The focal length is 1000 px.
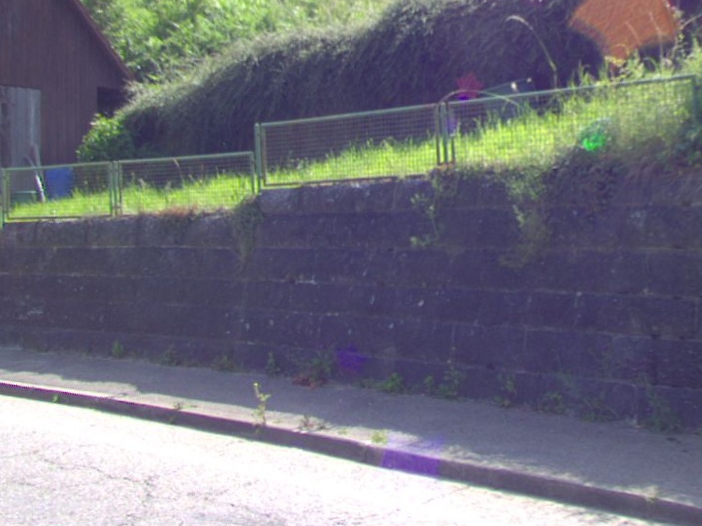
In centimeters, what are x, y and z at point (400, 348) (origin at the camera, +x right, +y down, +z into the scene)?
(42, 68, 819)

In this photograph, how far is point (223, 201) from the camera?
10236mm

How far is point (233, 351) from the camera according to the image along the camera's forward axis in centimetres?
947

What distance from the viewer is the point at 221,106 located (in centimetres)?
1515

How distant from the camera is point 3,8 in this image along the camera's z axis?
662 inches

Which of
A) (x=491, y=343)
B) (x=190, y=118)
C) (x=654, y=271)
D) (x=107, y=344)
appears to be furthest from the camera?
(x=190, y=118)

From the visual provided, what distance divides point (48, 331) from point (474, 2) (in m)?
6.20

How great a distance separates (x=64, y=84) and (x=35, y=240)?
6592 mm

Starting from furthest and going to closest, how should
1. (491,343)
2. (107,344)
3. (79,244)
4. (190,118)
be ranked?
(190,118) > (79,244) > (107,344) > (491,343)

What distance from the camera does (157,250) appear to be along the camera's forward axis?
34.4 ft

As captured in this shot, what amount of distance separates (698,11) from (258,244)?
532cm

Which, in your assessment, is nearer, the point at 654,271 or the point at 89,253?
the point at 654,271

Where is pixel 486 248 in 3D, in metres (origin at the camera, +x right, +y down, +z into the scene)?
(1.07, -0.12, 7.79)

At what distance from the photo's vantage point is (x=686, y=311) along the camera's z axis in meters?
6.53

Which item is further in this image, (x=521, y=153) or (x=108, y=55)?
(x=108, y=55)

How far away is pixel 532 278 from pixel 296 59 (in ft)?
25.4

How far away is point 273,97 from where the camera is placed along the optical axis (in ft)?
46.6

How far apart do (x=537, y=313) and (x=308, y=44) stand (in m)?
7.96

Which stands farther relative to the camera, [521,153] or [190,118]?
[190,118]

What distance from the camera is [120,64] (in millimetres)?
18059

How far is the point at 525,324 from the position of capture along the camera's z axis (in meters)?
7.44

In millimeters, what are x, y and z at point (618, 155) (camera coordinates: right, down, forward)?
(1934, -758, 7068)

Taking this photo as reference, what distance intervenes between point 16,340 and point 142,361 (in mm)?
2202
